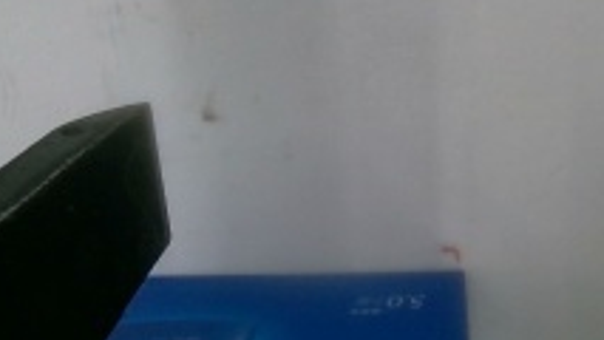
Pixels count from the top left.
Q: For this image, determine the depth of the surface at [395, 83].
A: 27.8cm
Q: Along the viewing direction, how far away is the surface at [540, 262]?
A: 29.3cm
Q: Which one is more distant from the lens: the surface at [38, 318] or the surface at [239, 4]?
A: the surface at [239, 4]
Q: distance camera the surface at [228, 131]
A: 30.5cm
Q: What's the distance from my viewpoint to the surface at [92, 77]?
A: 31.1cm
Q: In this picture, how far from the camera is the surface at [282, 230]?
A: 31.6cm
